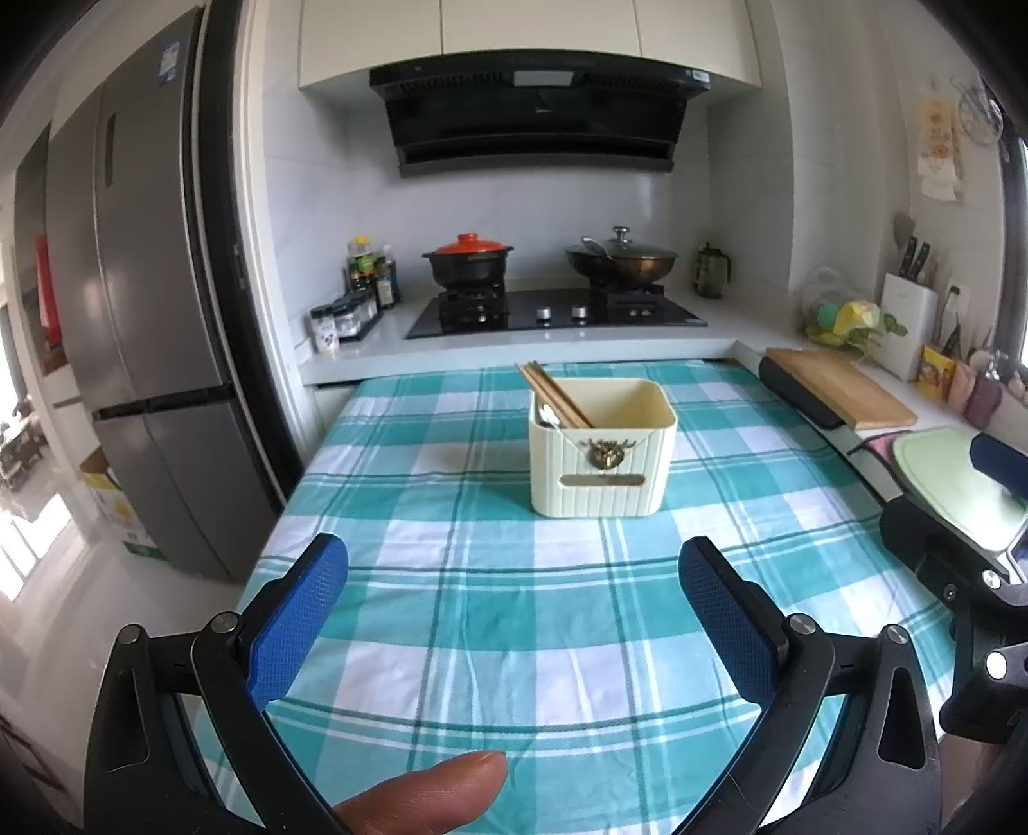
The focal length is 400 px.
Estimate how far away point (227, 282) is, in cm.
64.5
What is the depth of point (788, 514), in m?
0.425
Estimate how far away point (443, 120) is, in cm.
89.1
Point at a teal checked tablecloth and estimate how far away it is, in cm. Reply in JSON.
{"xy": [501, 616], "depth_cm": 35.5}
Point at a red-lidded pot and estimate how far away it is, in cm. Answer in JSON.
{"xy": [468, 260], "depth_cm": 96.1}
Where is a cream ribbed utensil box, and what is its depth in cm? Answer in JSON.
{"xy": [603, 478], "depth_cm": 43.5}
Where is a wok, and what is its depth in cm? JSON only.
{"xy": [620, 257], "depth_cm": 90.4}
